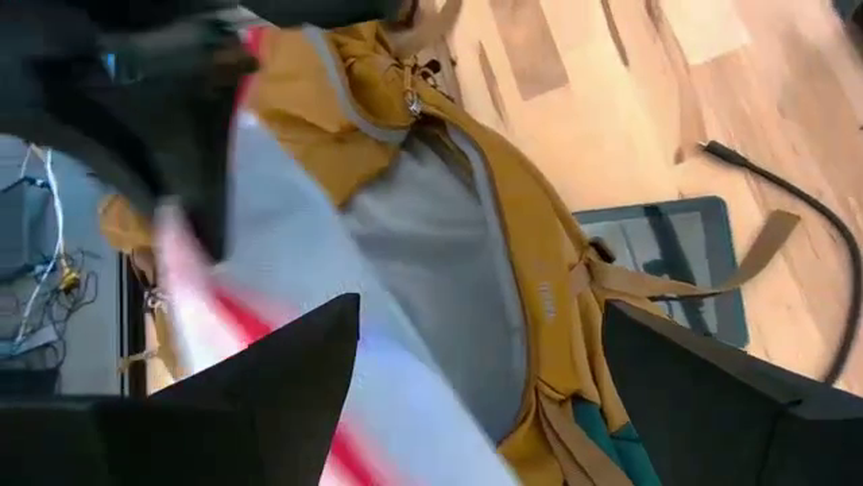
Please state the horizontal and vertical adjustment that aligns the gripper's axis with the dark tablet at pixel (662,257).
0.157 m right, then 0.061 m down
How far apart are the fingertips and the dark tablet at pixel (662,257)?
about 0.264 m
